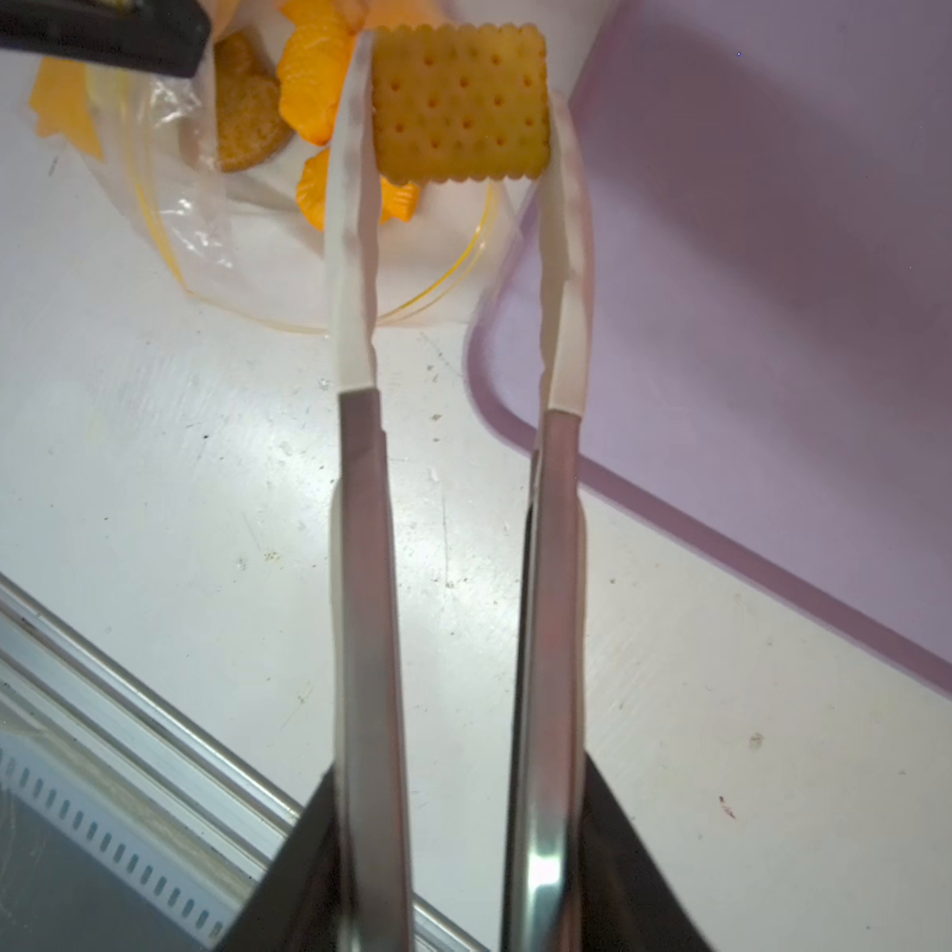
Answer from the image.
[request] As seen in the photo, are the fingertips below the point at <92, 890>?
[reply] no
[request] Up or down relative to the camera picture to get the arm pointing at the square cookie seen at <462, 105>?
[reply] up
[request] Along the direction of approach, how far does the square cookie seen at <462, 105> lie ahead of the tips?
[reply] 0.095 meters
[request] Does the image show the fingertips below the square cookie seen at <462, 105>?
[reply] yes
